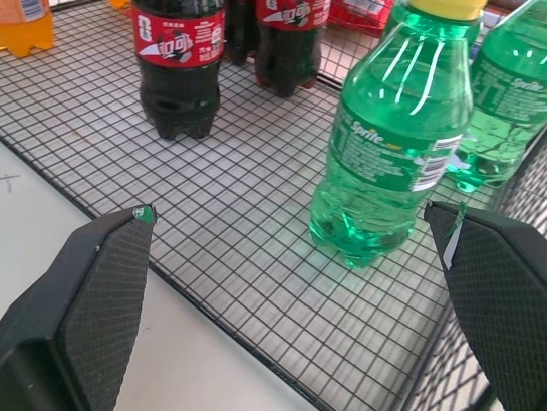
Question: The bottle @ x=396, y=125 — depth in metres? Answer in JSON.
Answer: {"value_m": 0.174}

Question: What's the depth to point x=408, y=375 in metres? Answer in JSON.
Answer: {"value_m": 0.213}

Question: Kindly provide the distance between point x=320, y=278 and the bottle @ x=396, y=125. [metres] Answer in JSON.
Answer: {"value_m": 0.112}

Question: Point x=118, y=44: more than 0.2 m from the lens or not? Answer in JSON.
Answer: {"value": true}

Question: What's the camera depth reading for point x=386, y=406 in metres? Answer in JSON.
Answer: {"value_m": 0.200}

